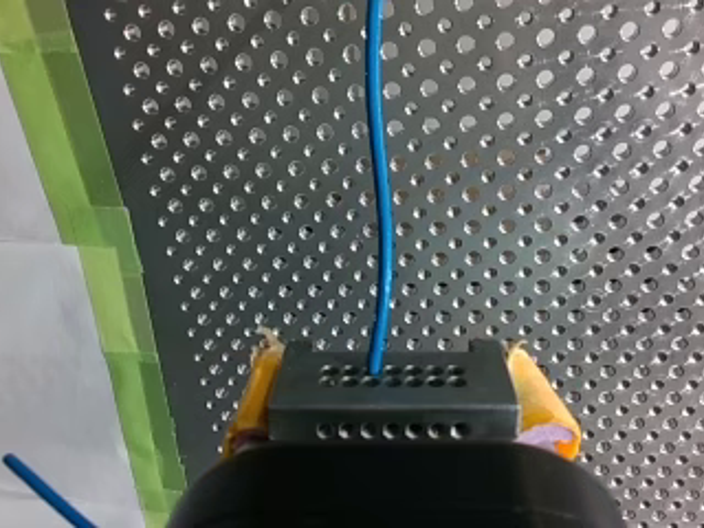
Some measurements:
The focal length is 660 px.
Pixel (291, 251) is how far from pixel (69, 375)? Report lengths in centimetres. 20.7 cm.
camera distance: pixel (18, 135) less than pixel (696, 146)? No.
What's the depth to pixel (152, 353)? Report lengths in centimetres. 46.6 cm.
